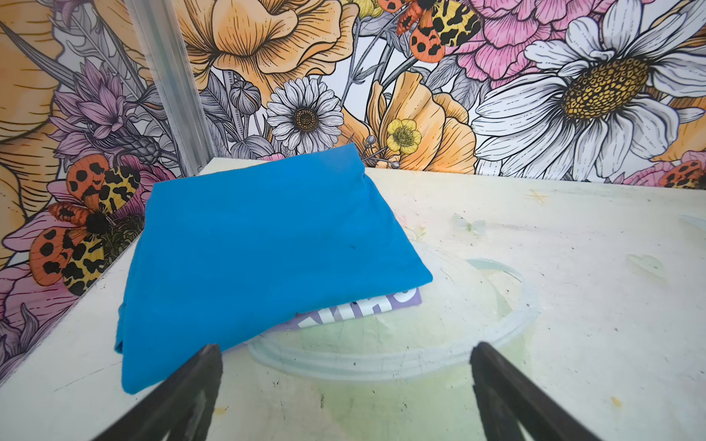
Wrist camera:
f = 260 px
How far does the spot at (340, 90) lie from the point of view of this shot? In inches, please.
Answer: Close to 15.7 in.
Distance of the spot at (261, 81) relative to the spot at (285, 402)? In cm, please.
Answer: Around 40.0 cm, point to point.
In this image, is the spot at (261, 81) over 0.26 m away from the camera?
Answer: Yes.
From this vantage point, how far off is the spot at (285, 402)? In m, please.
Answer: 0.183 m.
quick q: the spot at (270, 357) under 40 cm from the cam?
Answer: Yes.
